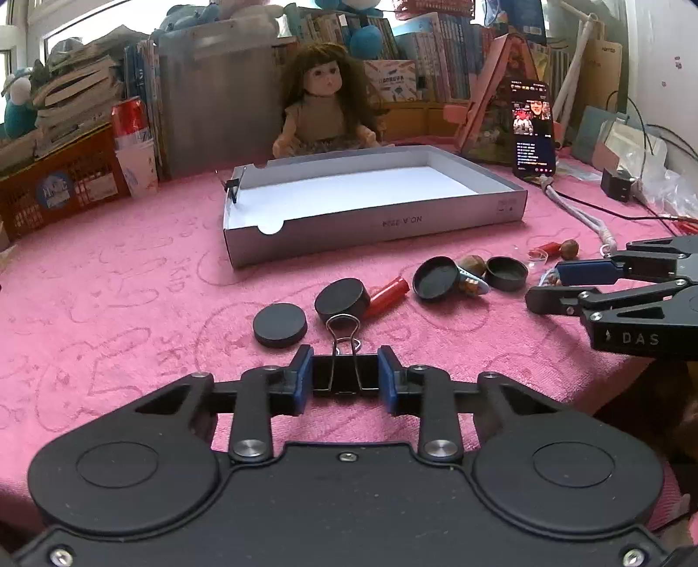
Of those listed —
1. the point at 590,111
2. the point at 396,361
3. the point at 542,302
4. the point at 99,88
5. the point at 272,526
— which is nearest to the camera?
the point at 272,526

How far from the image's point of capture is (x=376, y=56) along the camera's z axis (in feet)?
1.915

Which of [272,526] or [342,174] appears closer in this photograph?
[272,526]

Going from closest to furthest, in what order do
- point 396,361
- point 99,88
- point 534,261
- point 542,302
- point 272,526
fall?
point 272,526, point 396,361, point 542,302, point 534,261, point 99,88

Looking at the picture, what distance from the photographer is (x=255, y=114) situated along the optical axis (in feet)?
1.817

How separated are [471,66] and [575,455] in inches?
33.53

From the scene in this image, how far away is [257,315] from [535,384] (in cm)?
17.0

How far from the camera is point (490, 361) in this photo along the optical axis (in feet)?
0.552

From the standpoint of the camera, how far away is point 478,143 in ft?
1.652

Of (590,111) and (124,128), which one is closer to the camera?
(124,128)

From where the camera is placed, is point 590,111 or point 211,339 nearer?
point 211,339

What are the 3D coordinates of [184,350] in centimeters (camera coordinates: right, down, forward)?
(-10.3, 4.8, 18.4)

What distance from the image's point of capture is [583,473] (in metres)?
0.042

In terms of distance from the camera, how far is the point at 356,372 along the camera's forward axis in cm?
14.5

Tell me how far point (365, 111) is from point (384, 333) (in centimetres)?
47.7

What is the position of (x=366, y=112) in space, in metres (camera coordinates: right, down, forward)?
(0.034, -0.293, 0.539)

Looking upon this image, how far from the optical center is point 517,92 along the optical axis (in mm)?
418

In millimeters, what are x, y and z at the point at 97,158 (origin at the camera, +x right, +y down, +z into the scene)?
(-479, -222, 457)

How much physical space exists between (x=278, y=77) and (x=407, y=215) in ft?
1.502

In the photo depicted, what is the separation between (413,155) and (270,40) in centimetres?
36.8

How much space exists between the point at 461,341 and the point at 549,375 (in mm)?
58

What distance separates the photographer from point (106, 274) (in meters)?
0.268

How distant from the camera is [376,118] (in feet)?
1.827
